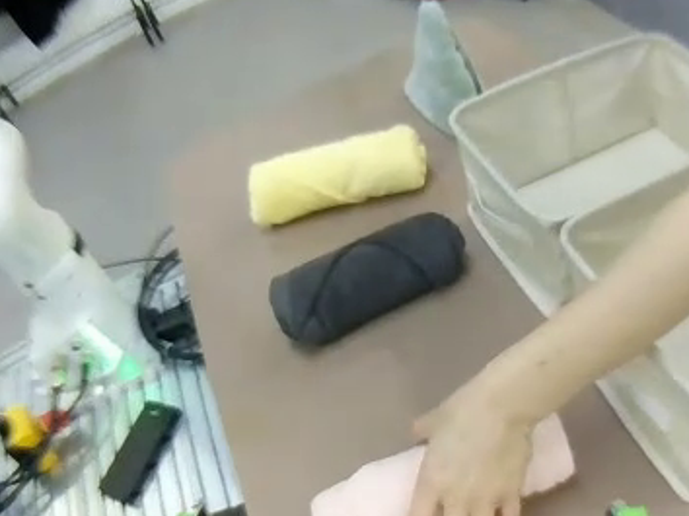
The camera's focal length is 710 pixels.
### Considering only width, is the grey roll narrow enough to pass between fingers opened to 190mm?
yes

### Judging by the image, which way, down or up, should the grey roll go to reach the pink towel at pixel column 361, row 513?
down

